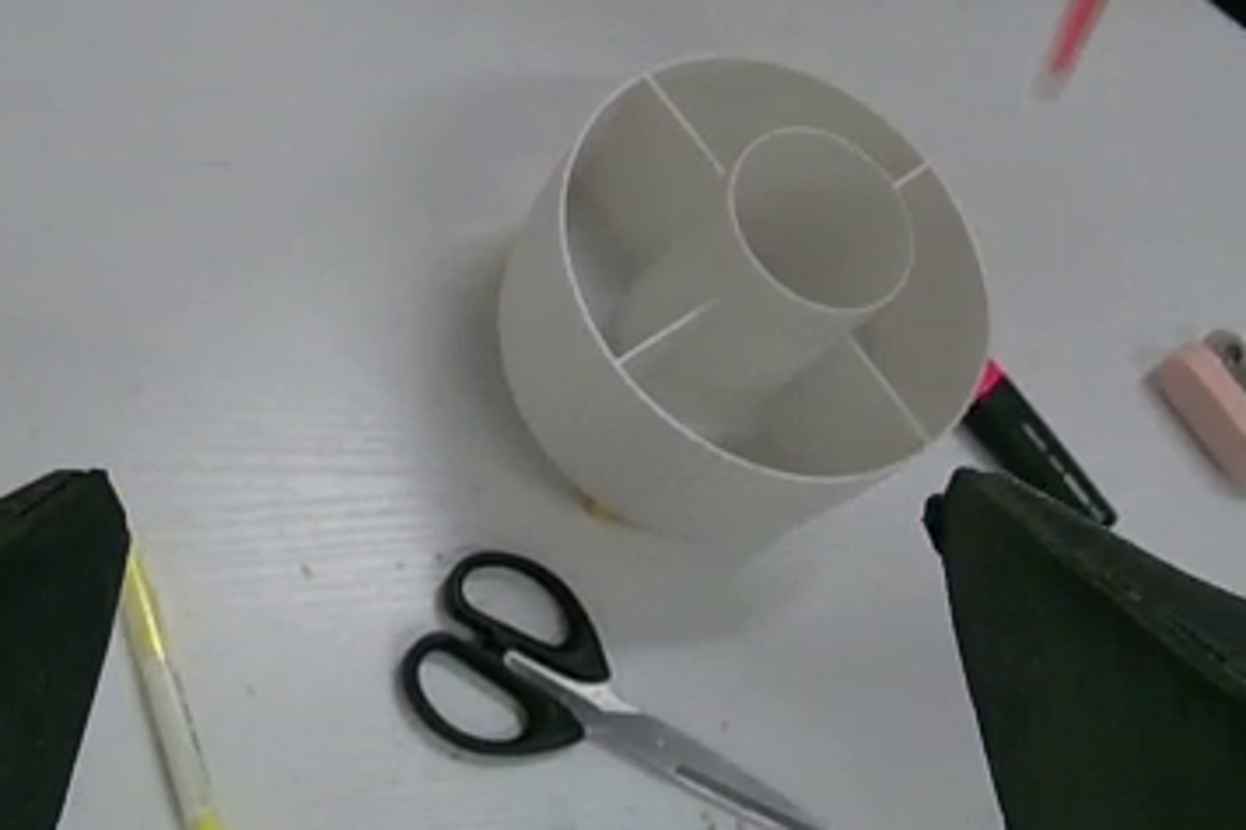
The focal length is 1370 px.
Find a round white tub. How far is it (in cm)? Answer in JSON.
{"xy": [743, 302], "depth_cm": 39.8}
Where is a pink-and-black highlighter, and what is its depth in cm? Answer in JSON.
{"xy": [1037, 443], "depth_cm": 53.5}
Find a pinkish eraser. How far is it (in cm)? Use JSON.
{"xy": [1230, 400], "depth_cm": 56.7}
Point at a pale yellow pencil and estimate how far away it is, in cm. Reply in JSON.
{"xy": [194, 779], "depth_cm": 39.2}
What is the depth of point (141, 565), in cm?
41.5
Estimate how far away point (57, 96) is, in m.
0.467
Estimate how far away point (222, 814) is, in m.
0.395
